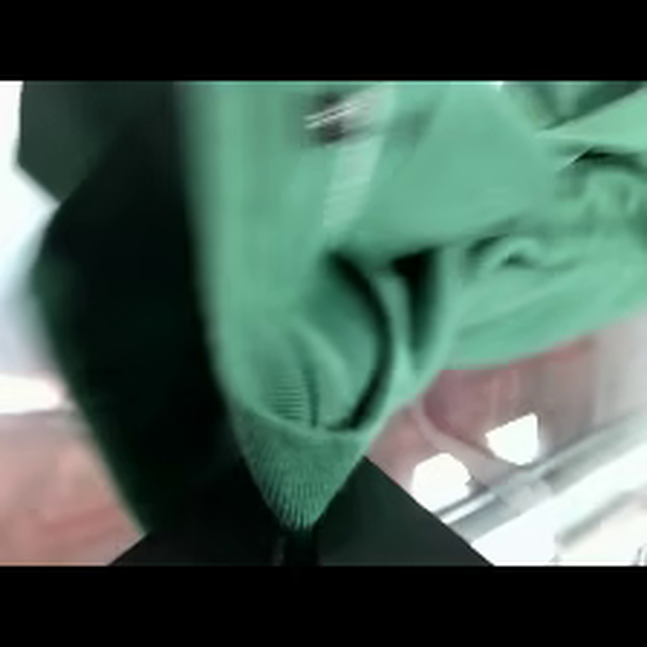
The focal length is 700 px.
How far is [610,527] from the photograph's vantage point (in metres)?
0.70

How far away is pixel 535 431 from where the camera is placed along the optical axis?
58.7 centimetres

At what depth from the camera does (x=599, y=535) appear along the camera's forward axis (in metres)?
0.69

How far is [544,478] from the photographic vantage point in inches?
24.07

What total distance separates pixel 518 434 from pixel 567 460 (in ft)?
0.33

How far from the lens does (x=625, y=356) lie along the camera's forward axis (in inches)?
25.84

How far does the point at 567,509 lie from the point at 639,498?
16.2 cm

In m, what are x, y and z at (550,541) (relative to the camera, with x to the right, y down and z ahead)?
(0.222, 0.186, 0.621)

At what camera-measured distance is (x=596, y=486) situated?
65.3 cm

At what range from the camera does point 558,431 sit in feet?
2.02

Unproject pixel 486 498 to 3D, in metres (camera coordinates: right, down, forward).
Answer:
(0.148, 0.132, 0.556)

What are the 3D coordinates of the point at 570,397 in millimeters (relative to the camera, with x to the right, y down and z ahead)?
(236, 55, 609)

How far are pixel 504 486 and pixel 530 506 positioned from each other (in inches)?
1.31

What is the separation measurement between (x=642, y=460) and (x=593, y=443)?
0.295 feet

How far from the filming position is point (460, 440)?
0.52 meters

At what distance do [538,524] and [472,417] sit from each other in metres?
0.15

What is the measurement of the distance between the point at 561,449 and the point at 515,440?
8.8cm

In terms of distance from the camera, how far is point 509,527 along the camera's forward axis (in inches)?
22.28
